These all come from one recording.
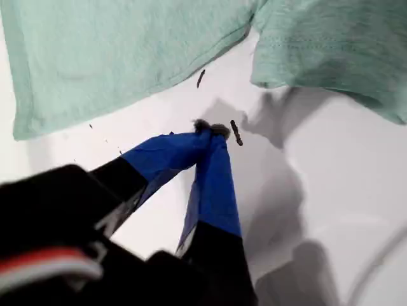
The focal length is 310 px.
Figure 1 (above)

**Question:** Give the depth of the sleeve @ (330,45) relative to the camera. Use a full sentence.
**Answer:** The camera is separated from the sleeve @ (330,45) by 14.4 centimeters.

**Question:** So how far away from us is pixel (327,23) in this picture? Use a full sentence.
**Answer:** Pixel (327,23) sits 14.3 centimeters from the camera.

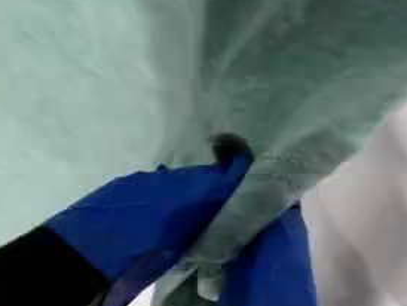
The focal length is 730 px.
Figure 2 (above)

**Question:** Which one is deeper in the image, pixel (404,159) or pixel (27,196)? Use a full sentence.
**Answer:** Between pixel (27,196) and pixel (404,159), the object deeper in the scene is pixel (27,196).

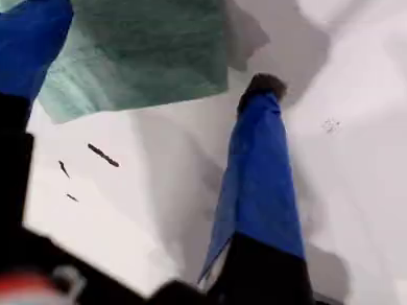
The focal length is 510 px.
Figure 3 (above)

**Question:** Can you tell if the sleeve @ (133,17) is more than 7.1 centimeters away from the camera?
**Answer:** yes

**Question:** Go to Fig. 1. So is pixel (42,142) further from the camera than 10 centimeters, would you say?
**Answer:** yes

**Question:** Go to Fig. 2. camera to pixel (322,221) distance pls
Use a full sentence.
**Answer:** By my estimate, pixel (322,221) is 25.6 centimeters from the camera.

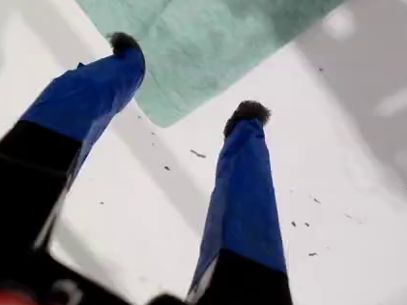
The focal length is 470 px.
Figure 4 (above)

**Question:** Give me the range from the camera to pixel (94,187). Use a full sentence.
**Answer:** The photo places pixel (94,187) at a depth of 36.2 centimeters.

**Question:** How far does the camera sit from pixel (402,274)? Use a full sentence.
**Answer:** By my estimate, pixel (402,274) is 27.4 centimeters from the camera.

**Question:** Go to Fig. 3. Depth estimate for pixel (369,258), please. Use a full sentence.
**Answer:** The camera is separated from pixel (369,258) by 21.7 centimeters.

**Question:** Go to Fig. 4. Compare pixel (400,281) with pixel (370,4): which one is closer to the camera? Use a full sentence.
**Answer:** Pixel (400,281) and pixel (370,4) differ in depth, and the closer of them is pixel (370,4).

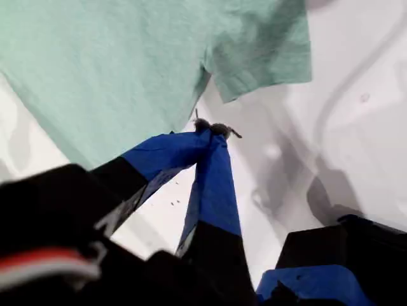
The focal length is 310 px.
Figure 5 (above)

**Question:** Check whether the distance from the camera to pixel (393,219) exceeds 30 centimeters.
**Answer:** no

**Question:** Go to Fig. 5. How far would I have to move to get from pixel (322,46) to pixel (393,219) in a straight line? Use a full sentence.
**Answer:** The real-world distance between pixel (322,46) and pixel (393,219) is approximately 13.8 centimeters.

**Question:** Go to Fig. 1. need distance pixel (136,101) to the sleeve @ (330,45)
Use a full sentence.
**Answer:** Measured point to point, pixel (136,101) and the sleeve @ (330,45) are 12.2 centimeters apart.

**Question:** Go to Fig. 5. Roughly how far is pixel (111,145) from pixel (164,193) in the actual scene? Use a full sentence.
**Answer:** A string stretched from pixel (111,145) to pixel (164,193) would measure 8.0 centimeters.

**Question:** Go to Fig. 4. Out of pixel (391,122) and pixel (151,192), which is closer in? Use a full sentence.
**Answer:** Pixel (391,122) and pixel (151,192) differ in depth, and the closer of them is pixel (391,122).

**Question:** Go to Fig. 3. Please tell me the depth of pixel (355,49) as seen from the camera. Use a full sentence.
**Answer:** In camera coordinates, pixel (355,49) has a depth of 16.0 centimeters.

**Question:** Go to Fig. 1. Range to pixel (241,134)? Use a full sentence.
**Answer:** The range from the camera to pixel (241,134) is 17.8 centimeters.

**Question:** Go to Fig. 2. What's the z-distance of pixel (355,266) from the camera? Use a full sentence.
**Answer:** Pixel (355,266) is at a depth of 26.2 centimeters.

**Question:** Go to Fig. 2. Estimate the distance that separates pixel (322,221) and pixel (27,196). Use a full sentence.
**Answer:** The direct distance between pixel (322,221) and pixel (27,196) works out to 11.9 centimeters.

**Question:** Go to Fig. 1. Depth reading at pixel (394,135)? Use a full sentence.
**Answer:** The depth of pixel (394,135) is 14.4 centimeters.

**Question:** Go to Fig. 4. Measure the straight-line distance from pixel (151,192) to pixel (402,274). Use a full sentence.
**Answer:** Pixel (151,192) and pixel (402,274) are 16.9 centimeters apart.

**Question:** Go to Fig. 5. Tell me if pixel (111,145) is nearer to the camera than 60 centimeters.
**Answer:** yes

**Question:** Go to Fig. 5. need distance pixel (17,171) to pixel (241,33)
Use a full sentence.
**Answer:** The Euclidean distance from pixel (17,171) to pixel (241,33) measures 38.0 centimeters.

